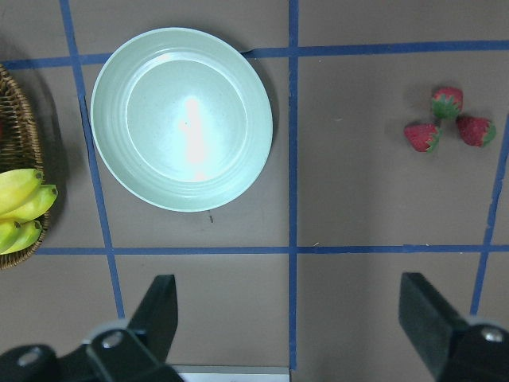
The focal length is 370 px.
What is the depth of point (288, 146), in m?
0.427
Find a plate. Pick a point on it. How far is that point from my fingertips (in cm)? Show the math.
Where the fingertips would meet: at (287, 280), depth: about 15.9 cm
Plate: at (180, 115), depth: about 41.4 cm
Forward = object depth - fingertip depth = 41.4 - 15.9 = 25.5 cm
Right of the fingertips: about -10.0 cm
Down from the fingertips: about -12.1 cm
Total distance = sqrt(forward^2 + right^2 + down^2) = sqrt(25.5^2 + (-10.0)^2 + (-12.1)^2) = 29.9 cm
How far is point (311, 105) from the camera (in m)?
0.410
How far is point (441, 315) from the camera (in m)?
0.111
